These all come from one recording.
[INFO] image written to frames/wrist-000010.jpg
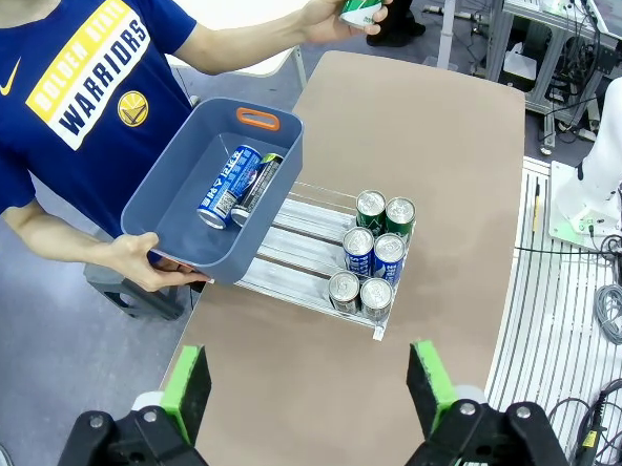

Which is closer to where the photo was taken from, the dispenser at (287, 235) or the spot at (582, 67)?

dispenser at (287, 235)

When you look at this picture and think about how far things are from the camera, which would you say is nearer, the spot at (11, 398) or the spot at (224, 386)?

spot at (224, 386)

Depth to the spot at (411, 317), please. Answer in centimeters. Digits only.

69.1

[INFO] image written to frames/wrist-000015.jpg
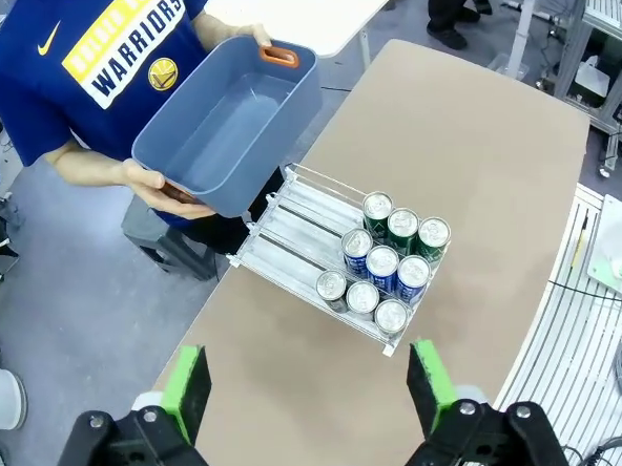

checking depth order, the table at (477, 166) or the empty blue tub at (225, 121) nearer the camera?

empty blue tub

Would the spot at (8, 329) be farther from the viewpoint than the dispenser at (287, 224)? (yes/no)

yes

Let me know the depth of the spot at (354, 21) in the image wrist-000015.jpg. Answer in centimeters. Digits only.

102.9

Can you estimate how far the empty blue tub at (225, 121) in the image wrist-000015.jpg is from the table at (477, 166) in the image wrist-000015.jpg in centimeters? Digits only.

53.4

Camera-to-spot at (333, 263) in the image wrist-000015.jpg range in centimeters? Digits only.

74.4

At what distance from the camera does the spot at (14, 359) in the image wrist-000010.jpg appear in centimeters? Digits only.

167.6

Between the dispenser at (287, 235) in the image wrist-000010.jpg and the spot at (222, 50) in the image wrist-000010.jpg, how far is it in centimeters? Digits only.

39.5

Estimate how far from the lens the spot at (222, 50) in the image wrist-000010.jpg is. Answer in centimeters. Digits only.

63.6

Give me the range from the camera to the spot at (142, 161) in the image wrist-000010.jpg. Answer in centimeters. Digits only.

63.7

